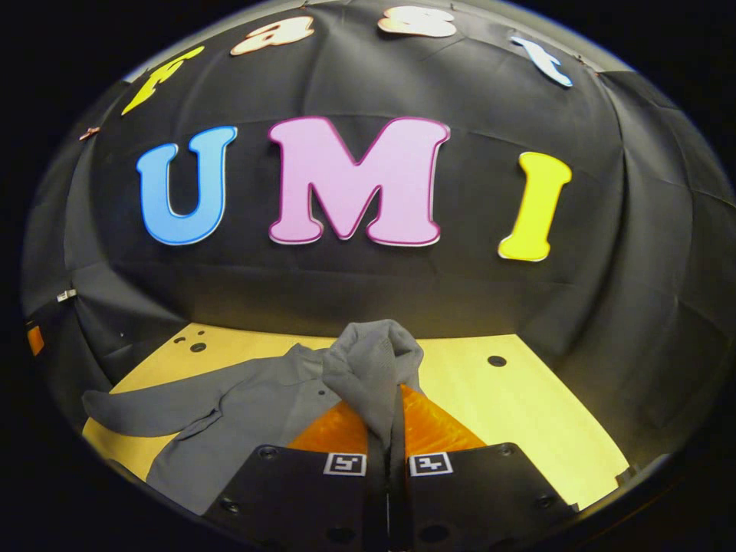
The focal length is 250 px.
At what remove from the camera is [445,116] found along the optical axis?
37.9 cm

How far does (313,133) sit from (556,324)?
869 millimetres

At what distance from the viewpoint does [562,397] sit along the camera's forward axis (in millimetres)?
349

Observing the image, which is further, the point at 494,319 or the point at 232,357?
the point at 494,319

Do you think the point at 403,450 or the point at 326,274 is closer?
the point at 403,450

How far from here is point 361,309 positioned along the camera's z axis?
60.3 cm

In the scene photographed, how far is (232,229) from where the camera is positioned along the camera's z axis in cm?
47.5

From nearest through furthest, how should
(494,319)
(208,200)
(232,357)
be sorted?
(208,200) → (232,357) → (494,319)

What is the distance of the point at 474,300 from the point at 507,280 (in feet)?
0.346

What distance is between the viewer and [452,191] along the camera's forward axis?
44.9 cm

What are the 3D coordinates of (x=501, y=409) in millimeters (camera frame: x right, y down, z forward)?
(261, 300, 367)

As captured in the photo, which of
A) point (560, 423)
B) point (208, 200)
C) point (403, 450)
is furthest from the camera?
point (208, 200)

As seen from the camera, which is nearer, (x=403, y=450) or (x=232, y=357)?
(x=403, y=450)

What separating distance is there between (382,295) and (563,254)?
509 millimetres

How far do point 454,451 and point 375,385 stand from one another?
0.219 ft

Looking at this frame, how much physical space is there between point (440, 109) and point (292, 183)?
34.6 cm

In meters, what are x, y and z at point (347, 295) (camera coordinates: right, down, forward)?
(-0.048, 0.052, 0.579)

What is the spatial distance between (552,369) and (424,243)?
681mm

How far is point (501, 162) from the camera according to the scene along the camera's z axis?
16.21 inches

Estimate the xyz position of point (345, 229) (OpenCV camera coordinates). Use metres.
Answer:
(-0.046, -0.106, 0.486)

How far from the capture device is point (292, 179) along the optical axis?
432mm

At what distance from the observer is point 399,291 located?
22.56 inches

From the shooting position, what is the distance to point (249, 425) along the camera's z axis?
0.336 metres
